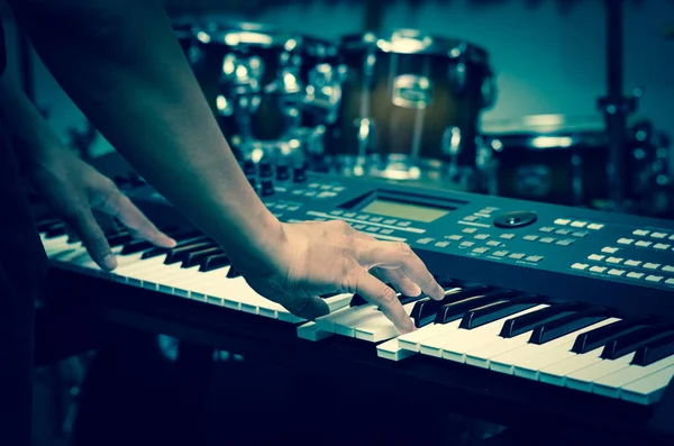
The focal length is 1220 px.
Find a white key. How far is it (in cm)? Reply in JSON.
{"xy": [536, 349], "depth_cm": 97.0}
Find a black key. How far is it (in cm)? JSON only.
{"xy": [538, 318], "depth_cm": 103.7}
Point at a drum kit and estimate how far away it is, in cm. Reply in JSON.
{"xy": [404, 116], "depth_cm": 280.7}
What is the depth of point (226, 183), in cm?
93.7
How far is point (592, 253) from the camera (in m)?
1.097
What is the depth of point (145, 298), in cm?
118.7
